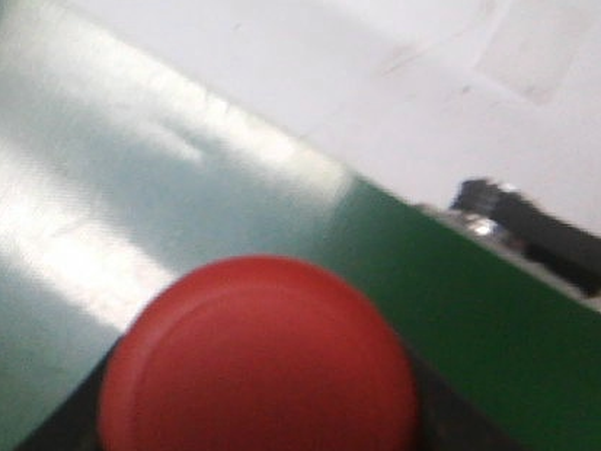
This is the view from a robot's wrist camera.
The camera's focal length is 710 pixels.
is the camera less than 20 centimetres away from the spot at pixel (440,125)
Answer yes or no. No
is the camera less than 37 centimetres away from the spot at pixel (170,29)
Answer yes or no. Yes
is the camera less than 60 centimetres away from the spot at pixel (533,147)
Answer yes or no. Yes
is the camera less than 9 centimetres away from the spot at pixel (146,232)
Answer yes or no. No
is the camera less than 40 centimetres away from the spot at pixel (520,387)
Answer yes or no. Yes
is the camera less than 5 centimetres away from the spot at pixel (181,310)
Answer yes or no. No
